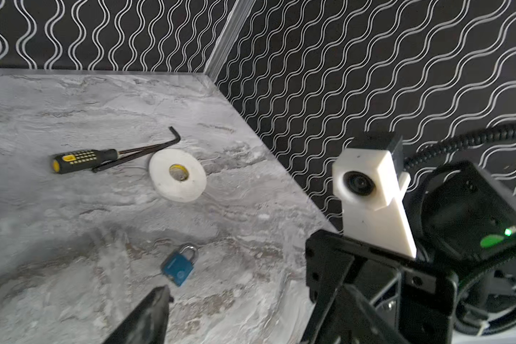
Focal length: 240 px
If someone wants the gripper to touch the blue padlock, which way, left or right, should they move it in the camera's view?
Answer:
Left
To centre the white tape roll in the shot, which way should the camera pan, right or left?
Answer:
Left
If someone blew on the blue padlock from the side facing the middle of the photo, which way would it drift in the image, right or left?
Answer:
Left
